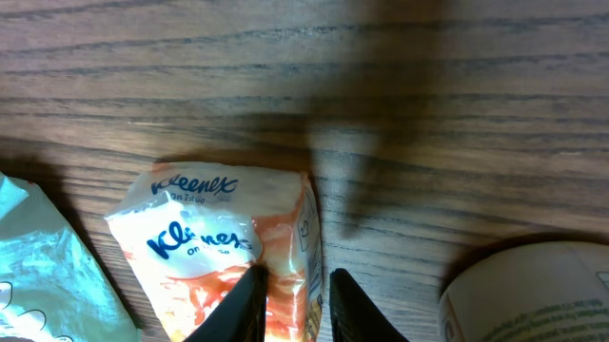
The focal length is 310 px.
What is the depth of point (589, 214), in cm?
8.4
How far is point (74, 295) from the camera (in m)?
0.127
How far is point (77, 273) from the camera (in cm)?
12.7
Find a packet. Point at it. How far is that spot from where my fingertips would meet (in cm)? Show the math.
Where the fingertips would meet: at (301, 283), depth ≈ 9.5 cm
Packet: at (207, 218), depth ≈ 8.4 cm
Forward = object depth - fingertip depth = 8.4 - 9.5 = -1.1 cm
Right of the fingertips ≈ -2.6 cm
Down from the fingertips ≈ -2.1 cm
Distance = √(forward² + right² + down²) = √((-1.1)² + (-2.6)² + (-2.1)²) = 3.5 cm
